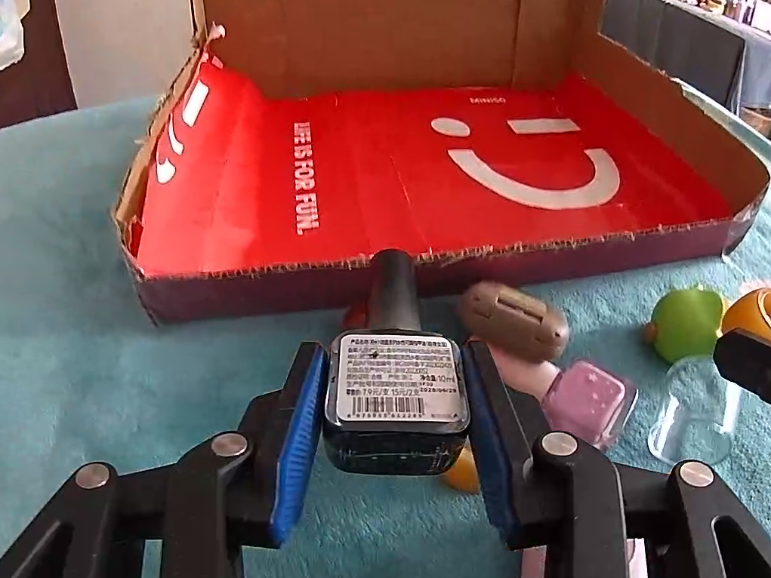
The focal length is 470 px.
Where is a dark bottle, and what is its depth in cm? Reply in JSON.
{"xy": [396, 413], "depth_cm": 10.0}
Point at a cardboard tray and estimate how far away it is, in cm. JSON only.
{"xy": [376, 18], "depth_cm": 37.5}
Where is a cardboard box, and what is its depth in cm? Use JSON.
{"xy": [384, 87], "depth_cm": 41.8}
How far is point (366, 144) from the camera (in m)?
0.340
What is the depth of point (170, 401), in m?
0.177
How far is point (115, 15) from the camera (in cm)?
112.2
